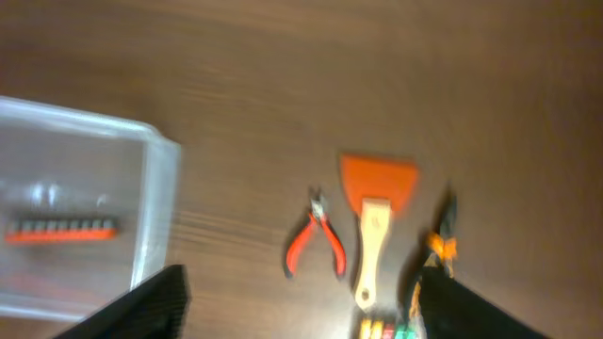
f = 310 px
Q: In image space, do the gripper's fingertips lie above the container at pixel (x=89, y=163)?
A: No.
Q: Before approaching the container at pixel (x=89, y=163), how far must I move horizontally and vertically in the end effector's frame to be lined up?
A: Move the gripper 25.7 centimetres left and 7.6 centimetres down.
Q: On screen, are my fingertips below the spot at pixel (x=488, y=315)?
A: No.
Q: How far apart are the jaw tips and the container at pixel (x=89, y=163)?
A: Distance is 37.6 centimetres.
